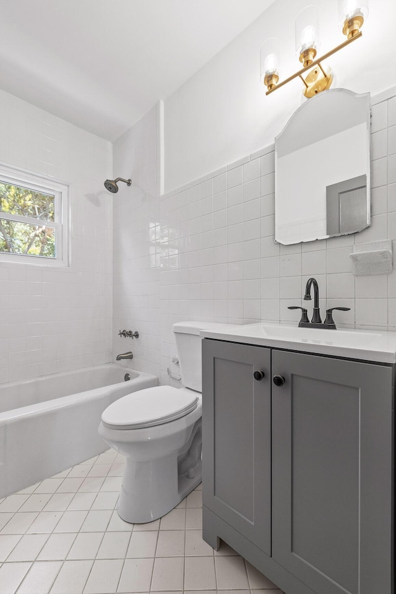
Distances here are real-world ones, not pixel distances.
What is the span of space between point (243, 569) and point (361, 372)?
0.91 metres

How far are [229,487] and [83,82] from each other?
2.55m

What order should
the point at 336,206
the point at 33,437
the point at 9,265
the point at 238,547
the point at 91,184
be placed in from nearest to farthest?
the point at 238,547 < the point at 336,206 < the point at 33,437 < the point at 9,265 < the point at 91,184

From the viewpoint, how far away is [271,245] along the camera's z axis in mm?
1480

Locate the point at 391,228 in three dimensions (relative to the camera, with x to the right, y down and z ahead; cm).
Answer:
(74, -26, 110)

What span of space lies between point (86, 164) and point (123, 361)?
1789 millimetres

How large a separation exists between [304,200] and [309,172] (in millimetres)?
125

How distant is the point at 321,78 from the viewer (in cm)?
128

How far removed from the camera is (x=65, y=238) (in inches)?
97.2

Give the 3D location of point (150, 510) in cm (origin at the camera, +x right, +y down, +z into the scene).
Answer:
(-21, 96, 130)

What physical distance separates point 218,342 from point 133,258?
5.32ft

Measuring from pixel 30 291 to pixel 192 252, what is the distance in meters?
1.31

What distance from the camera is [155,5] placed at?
4.90 ft

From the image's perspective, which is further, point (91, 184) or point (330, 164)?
point (91, 184)

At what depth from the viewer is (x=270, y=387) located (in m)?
0.91

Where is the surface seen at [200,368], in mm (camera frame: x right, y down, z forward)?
(16, 403, 1624)

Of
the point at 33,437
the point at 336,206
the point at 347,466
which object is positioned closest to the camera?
the point at 347,466

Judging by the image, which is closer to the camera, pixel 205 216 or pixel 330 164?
pixel 330 164

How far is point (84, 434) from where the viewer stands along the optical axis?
70.4 inches

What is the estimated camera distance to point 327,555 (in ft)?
2.57

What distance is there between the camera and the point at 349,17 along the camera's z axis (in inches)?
43.2

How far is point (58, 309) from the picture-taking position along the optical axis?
237 cm

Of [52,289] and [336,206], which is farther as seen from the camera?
[52,289]
